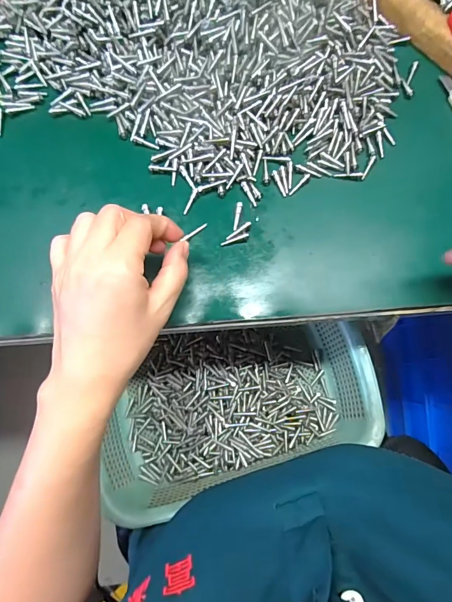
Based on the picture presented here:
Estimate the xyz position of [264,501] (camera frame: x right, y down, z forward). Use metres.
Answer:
(0.023, 0.119, 0.232)

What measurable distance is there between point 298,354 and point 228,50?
1.080ft

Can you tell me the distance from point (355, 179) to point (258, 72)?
0.410ft

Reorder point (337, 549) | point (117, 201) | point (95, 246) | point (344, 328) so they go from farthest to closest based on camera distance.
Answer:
1. point (344, 328)
2. point (117, 201)
3. point (95, 246)
4. point (337, 549)

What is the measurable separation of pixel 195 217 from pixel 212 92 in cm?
11.3

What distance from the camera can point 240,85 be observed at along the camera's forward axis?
0.341m

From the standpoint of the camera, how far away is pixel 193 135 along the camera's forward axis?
13.28 inches

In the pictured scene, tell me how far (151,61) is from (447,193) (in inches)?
11.30

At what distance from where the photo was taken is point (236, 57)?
33.5cm

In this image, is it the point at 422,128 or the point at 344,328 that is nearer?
the point at 422,128

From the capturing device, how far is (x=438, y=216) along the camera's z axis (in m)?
0.339

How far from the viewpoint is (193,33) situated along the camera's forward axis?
33.9 centimetres

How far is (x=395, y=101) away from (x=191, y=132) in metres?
0.189

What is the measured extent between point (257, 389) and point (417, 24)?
38.4cm

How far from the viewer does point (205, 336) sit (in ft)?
1.554

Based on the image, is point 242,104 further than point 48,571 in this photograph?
Yes

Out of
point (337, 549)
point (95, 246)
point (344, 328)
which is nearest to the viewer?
point (337, 549)

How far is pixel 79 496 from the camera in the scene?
0.856 ft

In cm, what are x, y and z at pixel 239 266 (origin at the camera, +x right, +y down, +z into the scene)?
(1.1, -2.8, 32.5)

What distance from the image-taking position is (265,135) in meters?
0.339

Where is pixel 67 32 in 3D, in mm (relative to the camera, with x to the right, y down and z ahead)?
(-141, -238, 345)

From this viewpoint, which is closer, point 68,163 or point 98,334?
point 98,334

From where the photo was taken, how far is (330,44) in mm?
344
